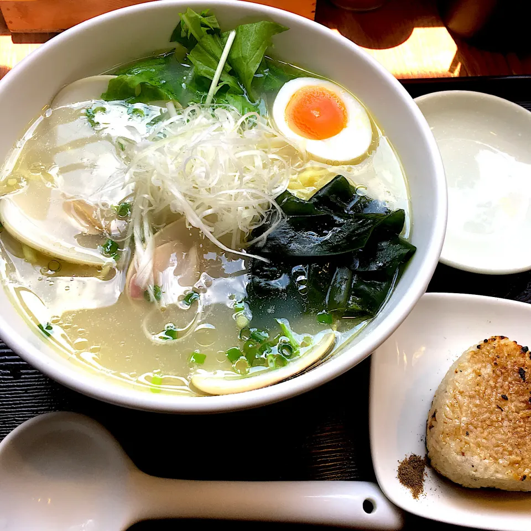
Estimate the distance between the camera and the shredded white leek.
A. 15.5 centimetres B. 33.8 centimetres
B
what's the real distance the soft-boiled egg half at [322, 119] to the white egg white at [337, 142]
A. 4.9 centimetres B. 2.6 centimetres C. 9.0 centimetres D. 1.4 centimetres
D
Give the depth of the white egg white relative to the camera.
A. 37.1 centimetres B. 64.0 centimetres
A
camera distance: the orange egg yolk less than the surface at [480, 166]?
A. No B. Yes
B
